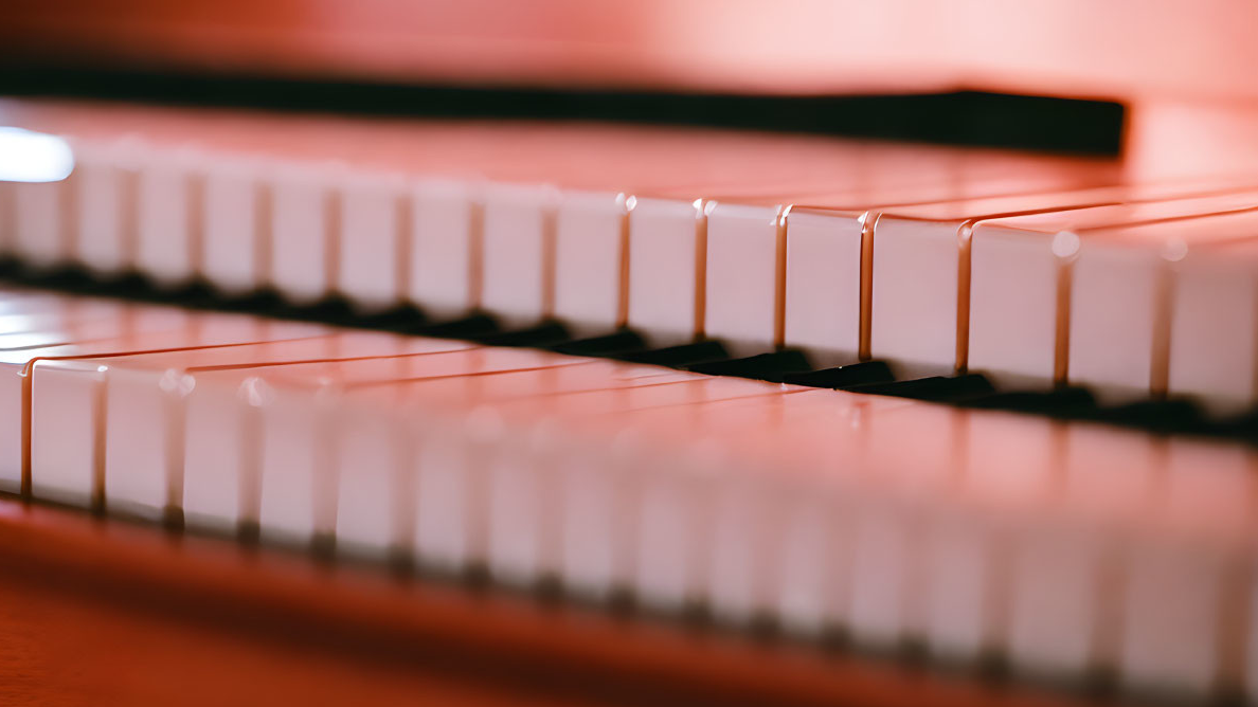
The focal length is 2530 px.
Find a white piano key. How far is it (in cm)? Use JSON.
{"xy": [187, 409], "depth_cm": 55.7}
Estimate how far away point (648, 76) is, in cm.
76.5
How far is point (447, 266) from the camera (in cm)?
64.0
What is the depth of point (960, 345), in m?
0.561
